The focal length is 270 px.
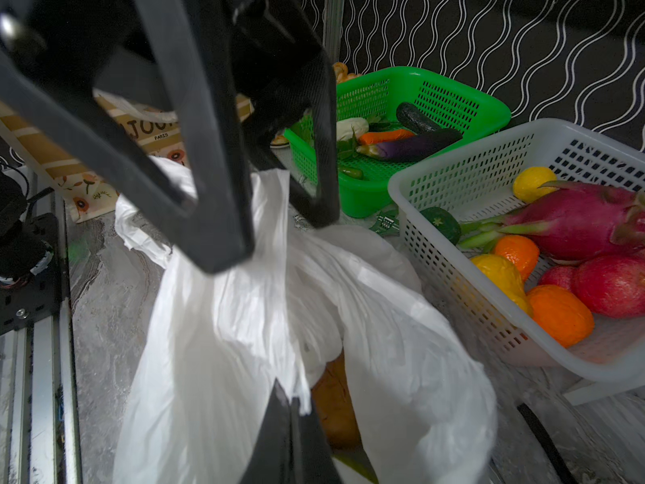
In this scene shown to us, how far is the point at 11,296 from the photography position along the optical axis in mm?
318

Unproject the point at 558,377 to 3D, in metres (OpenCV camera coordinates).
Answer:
(0.254, 0.137, 0.334)

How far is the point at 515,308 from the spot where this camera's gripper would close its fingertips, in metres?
0.242

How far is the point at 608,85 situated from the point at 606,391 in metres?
0.385

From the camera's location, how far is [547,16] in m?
0.440

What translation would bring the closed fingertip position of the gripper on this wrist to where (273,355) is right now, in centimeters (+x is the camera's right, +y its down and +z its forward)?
(-0.5, -1.1, 0.0)

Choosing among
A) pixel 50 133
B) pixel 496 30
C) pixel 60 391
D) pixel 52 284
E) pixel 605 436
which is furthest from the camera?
pixel 496 30

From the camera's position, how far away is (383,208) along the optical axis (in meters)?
0.463

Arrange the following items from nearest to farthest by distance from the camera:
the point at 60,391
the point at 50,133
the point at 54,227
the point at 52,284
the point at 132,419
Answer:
1. the point at 50,133
2. the point at 132,419
3. the point at 60,391
4. the point at 52,284
5. the point at 54,227

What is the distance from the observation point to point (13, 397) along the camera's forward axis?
0.858 ft

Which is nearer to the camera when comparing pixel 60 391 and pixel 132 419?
pixel 132 419

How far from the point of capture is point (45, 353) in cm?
29.0

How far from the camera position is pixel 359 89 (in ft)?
1.876

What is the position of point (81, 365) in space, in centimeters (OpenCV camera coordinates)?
(-28.5, 13.7, 28.9)

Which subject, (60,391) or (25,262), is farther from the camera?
(25,262)

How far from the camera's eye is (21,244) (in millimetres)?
311

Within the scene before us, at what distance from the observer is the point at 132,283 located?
14.00 inches

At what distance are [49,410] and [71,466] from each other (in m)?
0.064

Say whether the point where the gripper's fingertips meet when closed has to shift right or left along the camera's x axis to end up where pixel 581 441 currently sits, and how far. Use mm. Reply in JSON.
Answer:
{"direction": "right", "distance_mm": 260}

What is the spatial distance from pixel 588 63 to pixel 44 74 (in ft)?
2.003

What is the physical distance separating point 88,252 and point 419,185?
1.654ft

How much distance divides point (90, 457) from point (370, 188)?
0.411m

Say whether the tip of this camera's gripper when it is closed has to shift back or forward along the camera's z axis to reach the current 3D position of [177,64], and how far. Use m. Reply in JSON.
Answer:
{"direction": "back", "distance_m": 0.045}

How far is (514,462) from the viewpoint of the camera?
0.284 meters

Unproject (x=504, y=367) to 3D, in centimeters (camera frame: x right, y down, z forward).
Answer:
(20.1, 13.1, 33.5)

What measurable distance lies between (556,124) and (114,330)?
2.296 ft

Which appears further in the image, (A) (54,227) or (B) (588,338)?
(A) (54,227)
